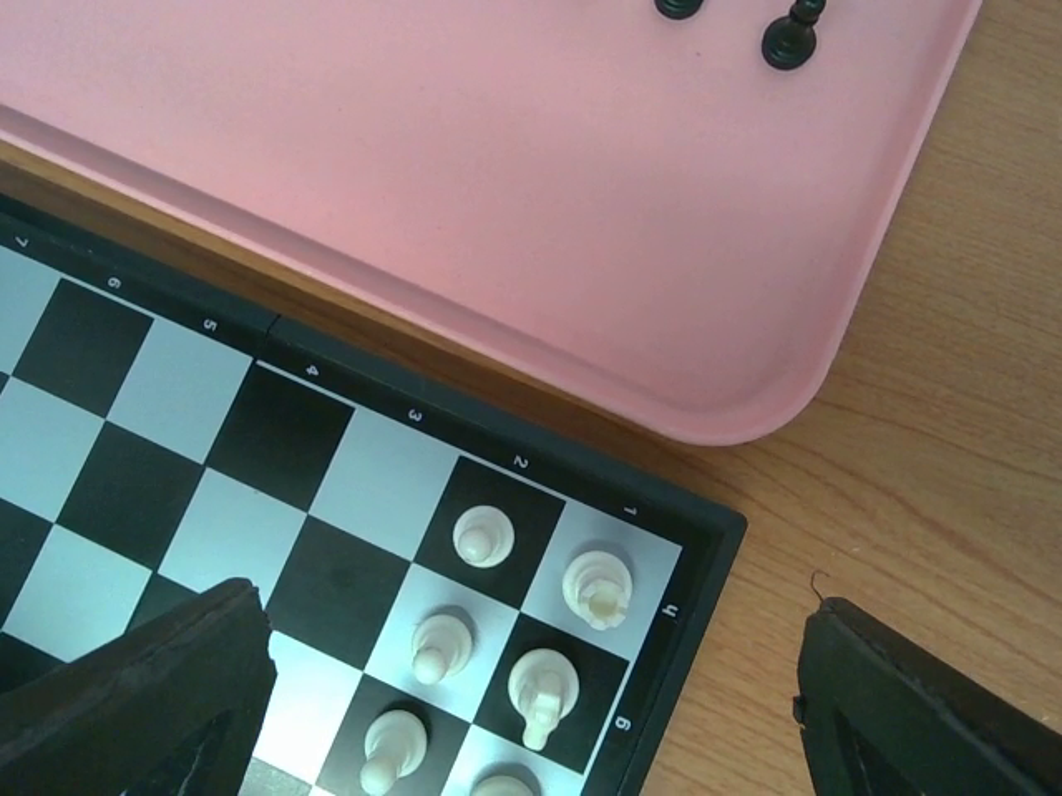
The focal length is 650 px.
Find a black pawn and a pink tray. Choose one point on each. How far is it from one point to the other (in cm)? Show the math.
Black pawn: pixel (790, 40), depth ≈ 19.1 cm
Pink tray: pixel (584, 189), depth ≈ 19.7 cm
Difference in the image plane ≈ 7.4 cm
Depth difference = 19.7 - 19.1 = 0.6 cm
Straight-line distance = sqrt(difference in the image plane^2 + depth difference^2) = sqrt(7.4^2 + 0.6^2) = 7.4 cm
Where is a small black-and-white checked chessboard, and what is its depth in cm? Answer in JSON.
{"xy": [193, 440], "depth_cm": 17.9}
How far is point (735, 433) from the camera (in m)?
0.18
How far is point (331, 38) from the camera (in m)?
0.20
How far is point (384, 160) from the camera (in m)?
0.20
